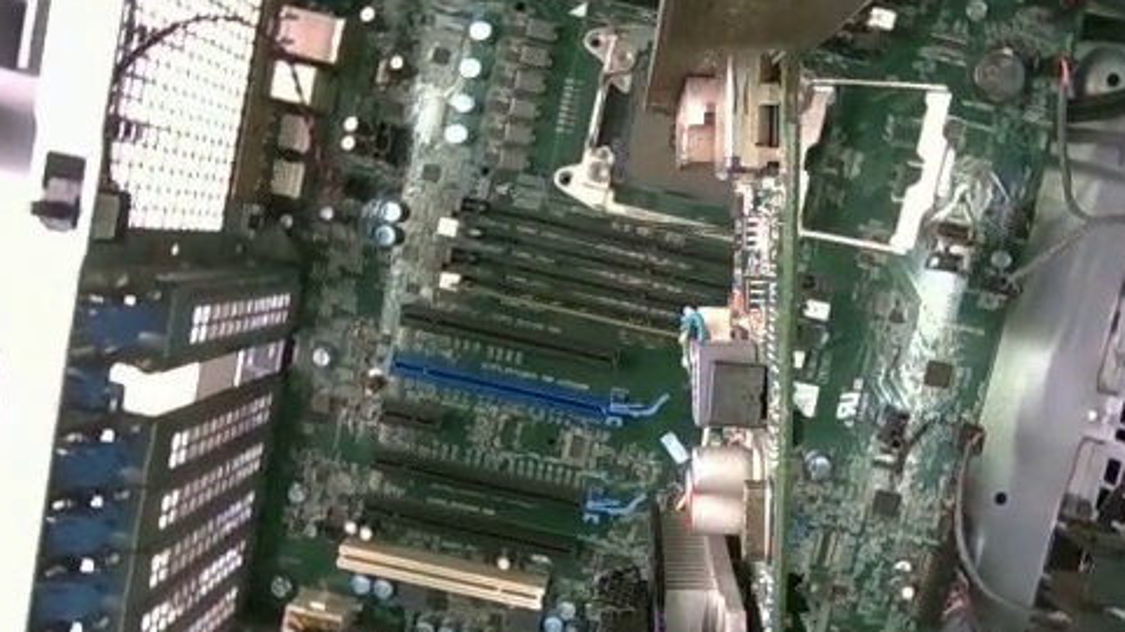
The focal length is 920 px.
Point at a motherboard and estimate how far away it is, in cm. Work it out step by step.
Location: (532, 270)
Edge pixels: (279, 218), (990, 361)
Size in pixels = √((990 − 279)² + (361 − 218)²) = 725 px
True size ≈ 29.5 cm
Depth = focal length × true size / size in pixels = 920 × 29.5 / 725 = 37.4 cm
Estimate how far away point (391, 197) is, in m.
0.372
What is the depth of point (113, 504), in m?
0.271
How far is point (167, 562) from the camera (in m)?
0.301
